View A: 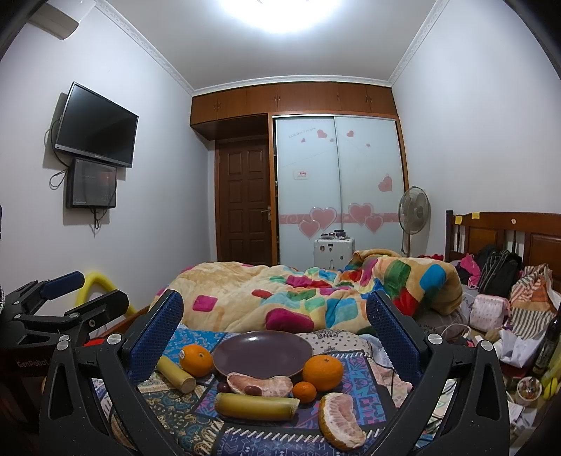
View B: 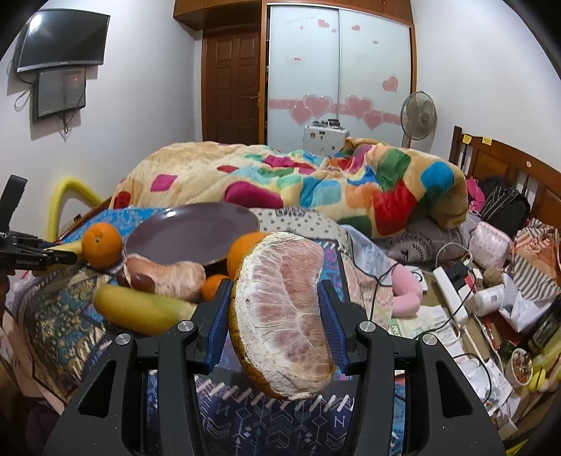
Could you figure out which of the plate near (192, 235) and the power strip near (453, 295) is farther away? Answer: power strip
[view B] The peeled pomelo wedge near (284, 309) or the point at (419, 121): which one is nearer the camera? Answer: peeled pomelo wedge near (284, 309)
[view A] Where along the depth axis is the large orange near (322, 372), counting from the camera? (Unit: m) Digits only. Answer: 0.27
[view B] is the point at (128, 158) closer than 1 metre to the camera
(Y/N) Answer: N
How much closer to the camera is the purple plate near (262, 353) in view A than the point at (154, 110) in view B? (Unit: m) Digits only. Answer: 1.23
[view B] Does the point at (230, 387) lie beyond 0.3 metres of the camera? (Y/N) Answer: N
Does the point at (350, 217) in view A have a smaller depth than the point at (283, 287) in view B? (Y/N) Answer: N
